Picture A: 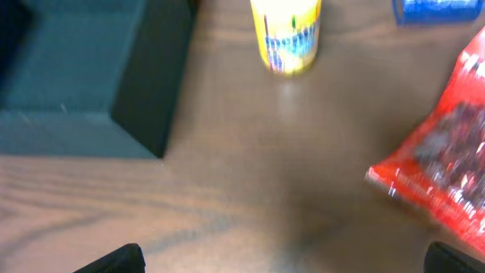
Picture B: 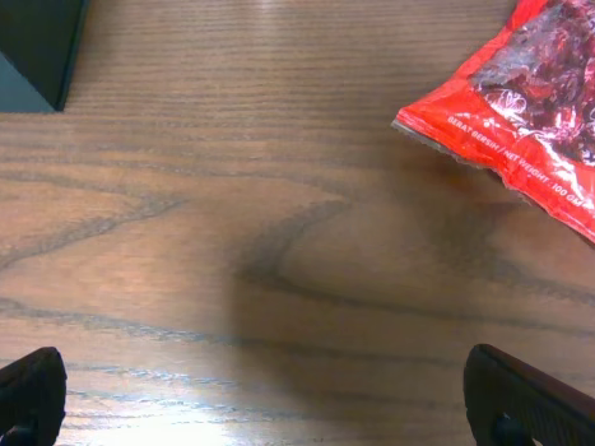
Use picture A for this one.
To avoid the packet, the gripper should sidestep left.
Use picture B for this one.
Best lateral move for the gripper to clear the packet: left.
